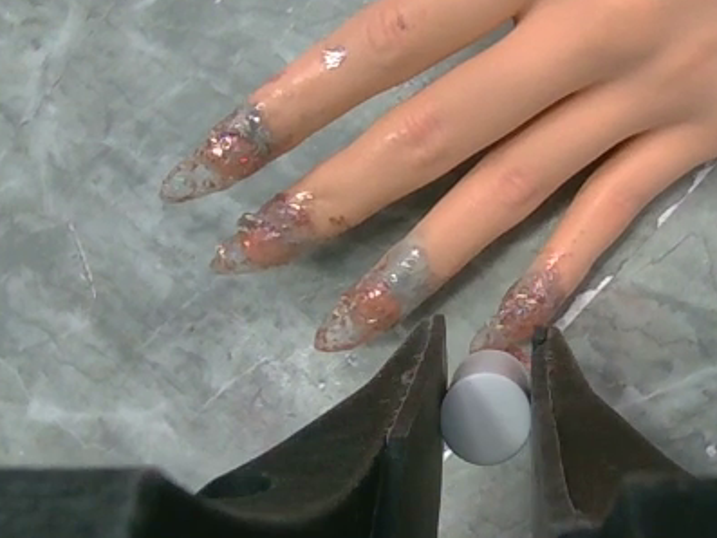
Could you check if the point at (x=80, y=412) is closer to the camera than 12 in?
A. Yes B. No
A
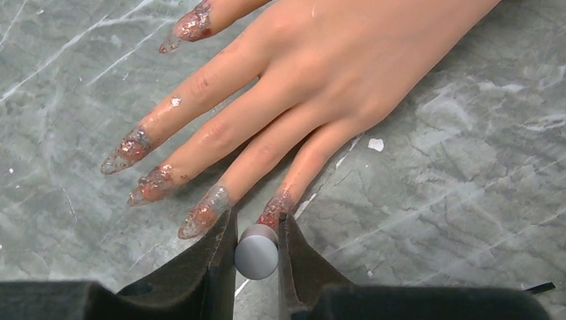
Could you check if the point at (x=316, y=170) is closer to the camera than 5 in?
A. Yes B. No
B
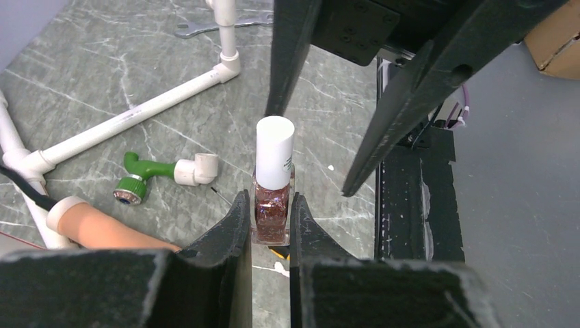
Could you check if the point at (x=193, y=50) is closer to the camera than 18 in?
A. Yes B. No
B
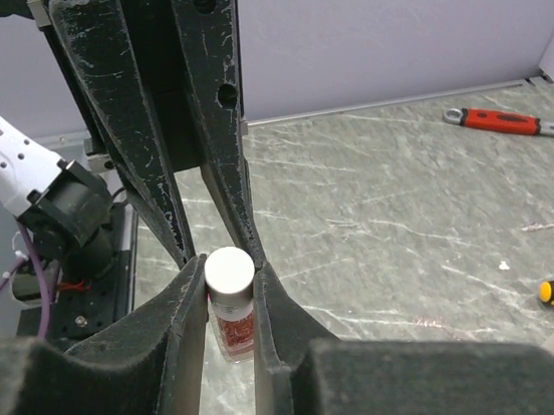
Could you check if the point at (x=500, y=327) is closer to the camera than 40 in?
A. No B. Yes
B
